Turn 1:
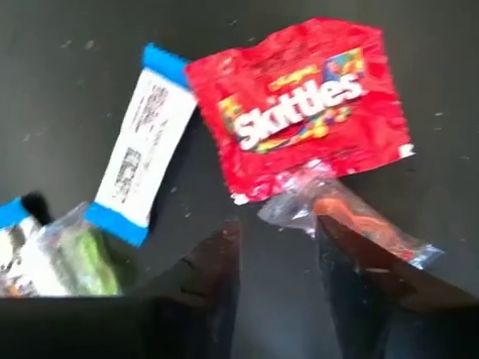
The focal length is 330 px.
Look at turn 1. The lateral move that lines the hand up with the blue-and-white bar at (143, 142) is 6 centimetres to the left.
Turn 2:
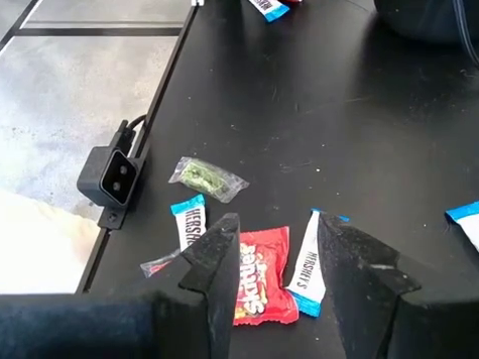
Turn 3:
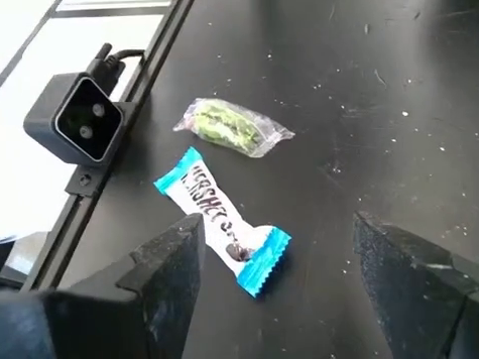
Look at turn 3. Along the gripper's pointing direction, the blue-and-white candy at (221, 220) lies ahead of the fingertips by 6 centimetres.
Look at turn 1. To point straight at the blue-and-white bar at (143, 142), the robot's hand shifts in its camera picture up.
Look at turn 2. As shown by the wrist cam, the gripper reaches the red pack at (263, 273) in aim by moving down.
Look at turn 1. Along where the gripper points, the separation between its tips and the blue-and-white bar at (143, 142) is 5 centimetres.
